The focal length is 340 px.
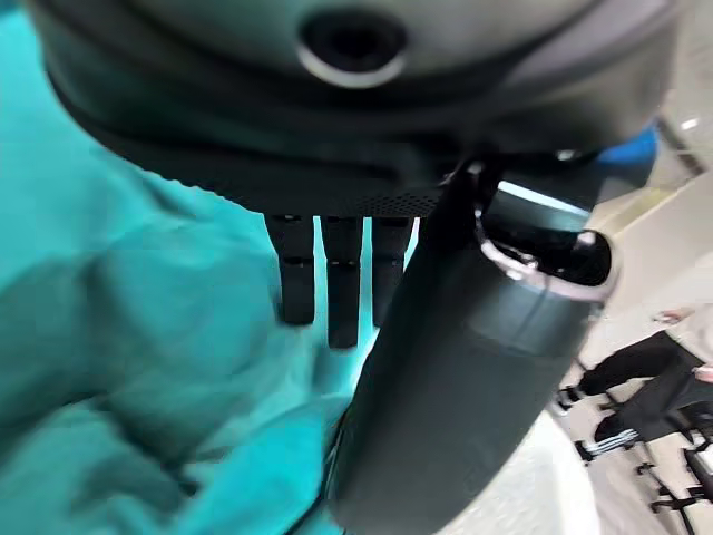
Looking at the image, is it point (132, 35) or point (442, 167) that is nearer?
point (132, 35)

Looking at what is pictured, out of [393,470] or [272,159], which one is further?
[393,470]

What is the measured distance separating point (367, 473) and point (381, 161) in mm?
78

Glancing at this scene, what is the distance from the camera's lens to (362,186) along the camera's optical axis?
6.9cm

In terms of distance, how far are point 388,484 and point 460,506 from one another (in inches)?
0.75

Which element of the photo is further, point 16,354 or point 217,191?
point 16,354

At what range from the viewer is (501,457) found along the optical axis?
0.074m

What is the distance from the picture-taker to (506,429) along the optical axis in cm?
6.9

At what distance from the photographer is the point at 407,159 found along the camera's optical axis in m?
0.061

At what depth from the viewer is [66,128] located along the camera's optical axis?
0.143 meters

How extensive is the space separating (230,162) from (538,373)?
68mm

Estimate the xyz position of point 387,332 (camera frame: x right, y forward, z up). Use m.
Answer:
(0.003, 0.076, -0.012)

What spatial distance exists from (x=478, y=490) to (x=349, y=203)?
7.5 centimetres

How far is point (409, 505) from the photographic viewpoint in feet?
0.290

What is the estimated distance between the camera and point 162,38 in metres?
0.042

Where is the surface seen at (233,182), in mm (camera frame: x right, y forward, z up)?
(-28, 67, 20)

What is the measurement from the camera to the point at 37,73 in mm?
142
